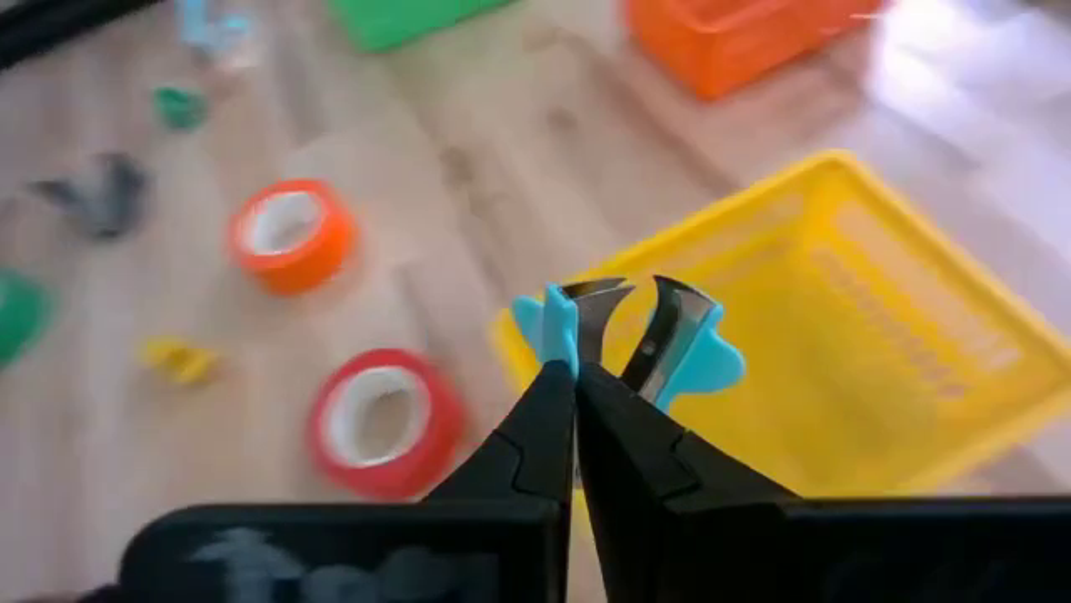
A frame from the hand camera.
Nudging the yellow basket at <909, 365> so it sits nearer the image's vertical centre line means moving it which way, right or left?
Left

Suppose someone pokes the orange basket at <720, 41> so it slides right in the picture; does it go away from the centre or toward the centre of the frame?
Away from the centre

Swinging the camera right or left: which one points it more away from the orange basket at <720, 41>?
Left

